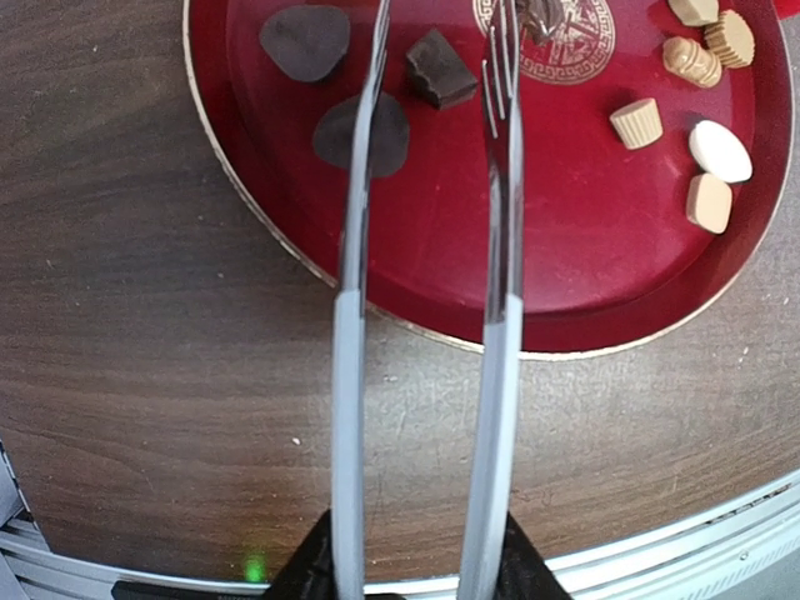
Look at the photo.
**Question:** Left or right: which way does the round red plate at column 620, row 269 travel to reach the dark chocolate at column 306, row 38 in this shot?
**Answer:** left

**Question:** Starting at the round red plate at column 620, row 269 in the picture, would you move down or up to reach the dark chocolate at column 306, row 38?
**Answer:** up

